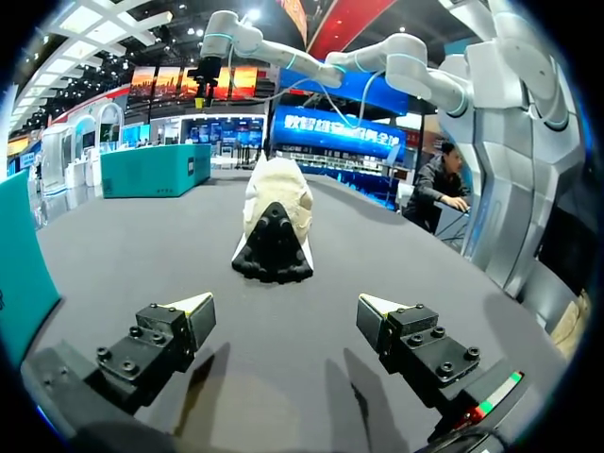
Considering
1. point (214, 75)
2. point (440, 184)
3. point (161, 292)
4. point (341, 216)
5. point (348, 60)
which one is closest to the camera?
point (161, 292)

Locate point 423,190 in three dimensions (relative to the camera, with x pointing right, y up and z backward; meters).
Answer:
(0.908, 0.256, -1.205)

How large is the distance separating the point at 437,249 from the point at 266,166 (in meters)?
0.342

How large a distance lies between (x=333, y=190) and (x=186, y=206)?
19.92 inches

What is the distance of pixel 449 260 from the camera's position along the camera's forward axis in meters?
0.272

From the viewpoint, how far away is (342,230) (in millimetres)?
360

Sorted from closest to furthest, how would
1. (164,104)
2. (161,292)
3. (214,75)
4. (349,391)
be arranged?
(349,391), (161,292), (214,75), (164,104)

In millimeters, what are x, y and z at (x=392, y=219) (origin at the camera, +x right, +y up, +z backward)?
(241, 16, -463)

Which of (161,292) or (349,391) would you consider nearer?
(349,391)

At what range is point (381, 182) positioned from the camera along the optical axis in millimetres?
2624

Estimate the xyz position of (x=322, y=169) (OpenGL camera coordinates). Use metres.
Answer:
(0.343, 0.744, -2.546)

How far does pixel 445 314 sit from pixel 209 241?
32.0 cm

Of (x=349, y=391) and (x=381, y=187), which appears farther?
(x=381, y=187)

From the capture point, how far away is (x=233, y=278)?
20.0cm

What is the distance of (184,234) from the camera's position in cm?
27.8

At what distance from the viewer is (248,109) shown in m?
4.951

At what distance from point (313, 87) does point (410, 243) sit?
8.085 feet

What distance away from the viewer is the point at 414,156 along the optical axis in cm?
440.5

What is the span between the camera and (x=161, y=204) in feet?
1.310

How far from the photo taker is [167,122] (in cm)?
455.0

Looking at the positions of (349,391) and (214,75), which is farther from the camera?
(214,75)

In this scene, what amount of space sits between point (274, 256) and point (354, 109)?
3.247 m

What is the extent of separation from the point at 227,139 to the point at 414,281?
5.995 m
